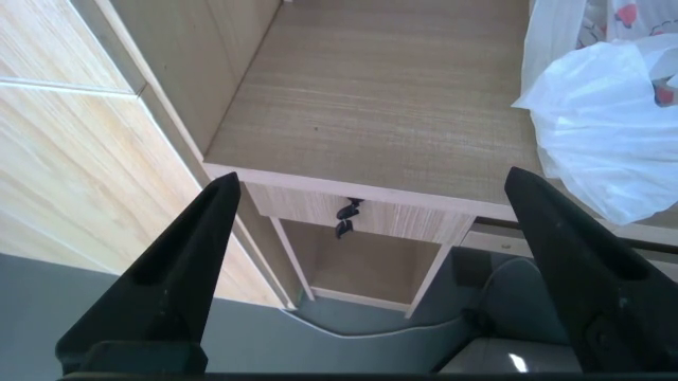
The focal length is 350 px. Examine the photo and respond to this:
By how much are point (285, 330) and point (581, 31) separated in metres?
0.955

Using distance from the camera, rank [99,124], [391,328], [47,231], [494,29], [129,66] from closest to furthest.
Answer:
1. [129,66]
2. [99,124]
3. [494,29]
4. [47,231]
5. [391,328]

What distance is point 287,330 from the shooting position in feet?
3.289

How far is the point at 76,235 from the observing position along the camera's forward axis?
0.681 m

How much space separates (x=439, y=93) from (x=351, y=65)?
0.129m

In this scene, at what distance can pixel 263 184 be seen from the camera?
0.417 metres

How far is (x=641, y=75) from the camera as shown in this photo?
272 millimetres

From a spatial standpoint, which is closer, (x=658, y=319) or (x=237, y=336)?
(x=658, y=319)

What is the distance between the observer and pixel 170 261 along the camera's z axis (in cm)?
9.1

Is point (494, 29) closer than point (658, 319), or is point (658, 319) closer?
point (658, 319)

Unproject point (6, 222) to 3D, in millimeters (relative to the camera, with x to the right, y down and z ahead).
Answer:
(-673, 55, 686)

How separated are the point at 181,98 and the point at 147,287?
0.314 m

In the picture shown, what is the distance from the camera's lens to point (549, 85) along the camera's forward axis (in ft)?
0.985

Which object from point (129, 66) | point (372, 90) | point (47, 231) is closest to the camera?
point (129, 66)

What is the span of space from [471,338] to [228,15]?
0.985 meters

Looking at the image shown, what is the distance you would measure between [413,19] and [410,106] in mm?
191

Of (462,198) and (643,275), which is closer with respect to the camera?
(643,275)

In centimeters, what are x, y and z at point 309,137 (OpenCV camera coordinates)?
(-3.5, -7.1, 41.6)

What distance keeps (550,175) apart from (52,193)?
675 mm

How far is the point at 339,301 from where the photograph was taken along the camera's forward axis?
3.404 feet

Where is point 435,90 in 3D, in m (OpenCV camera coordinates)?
(0.129, -0.139, 0.452)

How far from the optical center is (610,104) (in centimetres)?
28.6

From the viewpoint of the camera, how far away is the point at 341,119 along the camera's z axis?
430 millimetres
